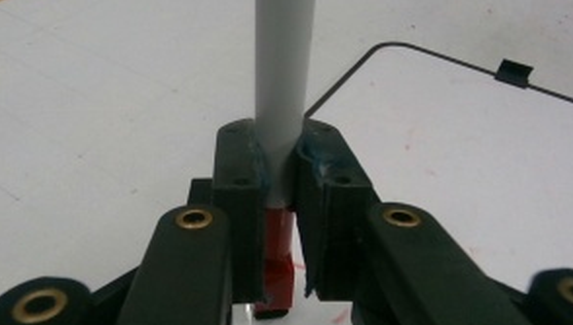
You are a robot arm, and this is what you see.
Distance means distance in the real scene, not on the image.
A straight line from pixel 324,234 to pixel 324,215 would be 0.004 metres long.
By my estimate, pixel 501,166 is 0.188 metres from the camera.
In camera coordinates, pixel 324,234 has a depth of 0.084 metres.
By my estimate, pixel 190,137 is 0.186 metres from the camera.
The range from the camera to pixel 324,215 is 0.084 metres.
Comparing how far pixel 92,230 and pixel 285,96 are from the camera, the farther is pixel 92,230.
